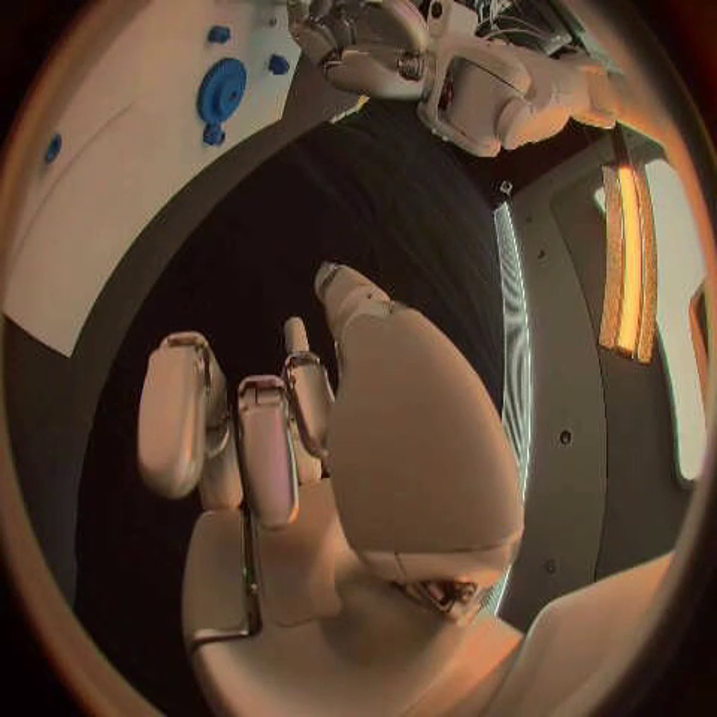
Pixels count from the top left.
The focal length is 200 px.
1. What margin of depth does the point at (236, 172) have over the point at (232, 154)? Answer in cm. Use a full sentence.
The depth of the point at (236, 172) exceeds that of the point at (232, 154) by 4.1 centimetres.
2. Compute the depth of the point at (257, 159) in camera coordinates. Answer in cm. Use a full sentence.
Relative to the camera, the point at (257, 159) sits at a depth of 27.6 centimetres.
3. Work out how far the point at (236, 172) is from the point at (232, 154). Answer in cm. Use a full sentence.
In the real scene, the point at (236, 172) and the point at (232, 154) are separated by 4.4 centimetres, point to point.
